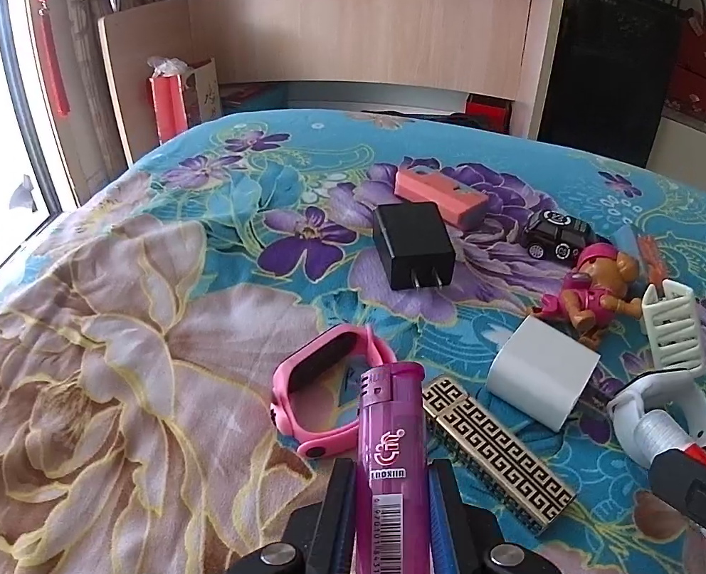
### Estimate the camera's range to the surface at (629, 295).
23.9 centimeters

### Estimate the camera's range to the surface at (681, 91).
107.2 centimeters

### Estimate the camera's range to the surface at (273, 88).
154.5 centimeters

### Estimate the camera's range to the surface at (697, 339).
17.6 centimeters

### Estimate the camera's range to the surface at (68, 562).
12.8 centimeters

